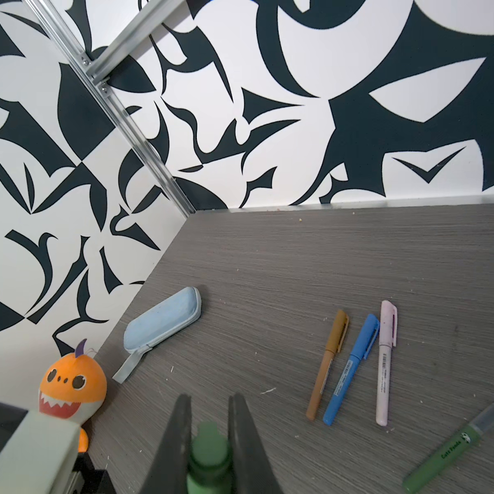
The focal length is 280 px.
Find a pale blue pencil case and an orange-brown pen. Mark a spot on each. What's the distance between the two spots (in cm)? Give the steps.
Pale blue pencil case: at (178, 311), depth ≈ 52.5 cm
Orange-brown pen: at (340, 321), depth ≈ 37.5 cm
Difference across the image ≈ 23.8 cm
Depth difference = 52.5 - 37.5 = 15.0 cm
Distance = √(difference across the image² + depth difference²) = √(23.8² + 15.0²) = 28.1 cm
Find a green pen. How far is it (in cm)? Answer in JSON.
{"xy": [469, 434], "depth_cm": 25.1}
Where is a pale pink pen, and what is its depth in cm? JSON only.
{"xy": [387, 336], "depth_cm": 33.3}
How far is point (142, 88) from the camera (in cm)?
61.1
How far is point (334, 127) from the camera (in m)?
0.45
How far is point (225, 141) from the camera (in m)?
0.60
